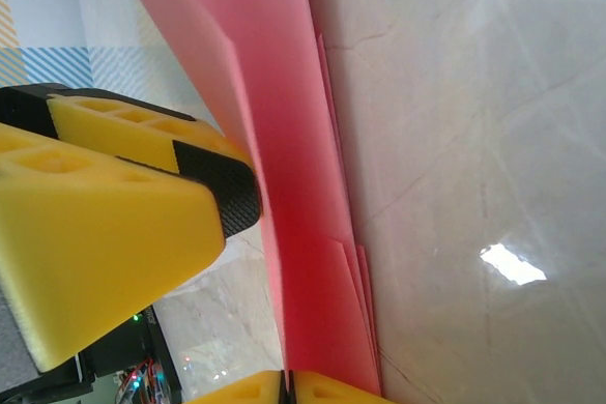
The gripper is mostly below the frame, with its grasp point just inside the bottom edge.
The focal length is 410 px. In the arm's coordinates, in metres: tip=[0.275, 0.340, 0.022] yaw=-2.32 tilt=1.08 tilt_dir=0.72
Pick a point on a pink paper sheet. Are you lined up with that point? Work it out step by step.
Pink paper sheet: at (242, 41)
Spot straight below the gripper: (333, 373)
Gap right in the image ~ -0.018 m
Gap up in the image ~ 0.074 m
Image right, in the arm's axes = (cos(yaw), sin(yaw)) = (cos(-2.32), sin(-2.32)) = (-0.681, -0.732)
Image up, in the arm's axes = (-sin(yaw), cos(yaw)) = (0.732, -0.681)
Move = gap right * image right + gap up * image up = -0.018 * (-0.681, -0.732) + 0.074 * (0.732, -0.681) = (0.066, -0.037) m
Goal = tip + move = (0.275, 0.340) + (0.066, -0.037) = (0.341, 0.303) m
Distance to move = sqrt(0.066**2 + (-0.037)**2) = 0.076 m
Lined up (within 0.02 m)? 0.076 >= 0.02, so no
